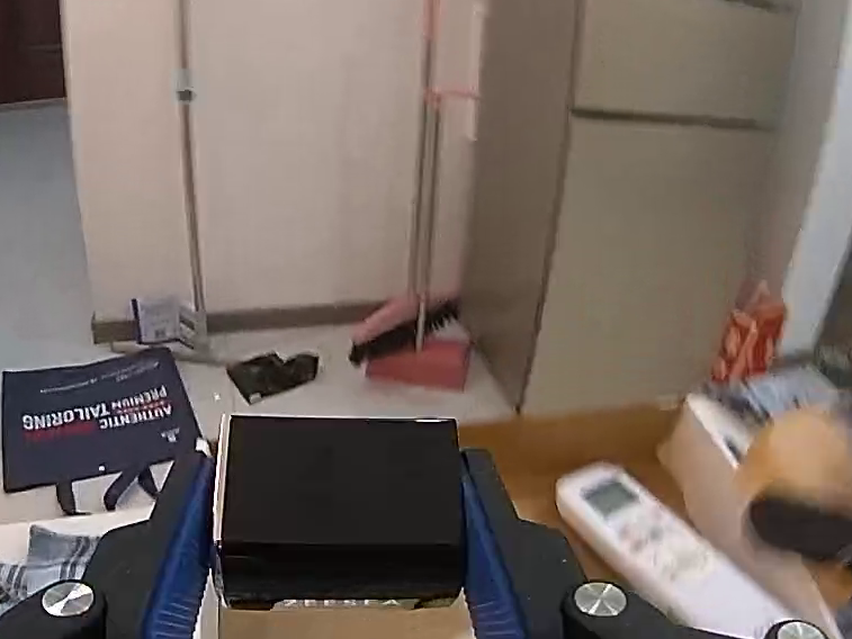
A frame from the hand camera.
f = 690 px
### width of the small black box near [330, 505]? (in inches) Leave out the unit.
1.5

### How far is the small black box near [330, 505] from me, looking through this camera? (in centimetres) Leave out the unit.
10.5

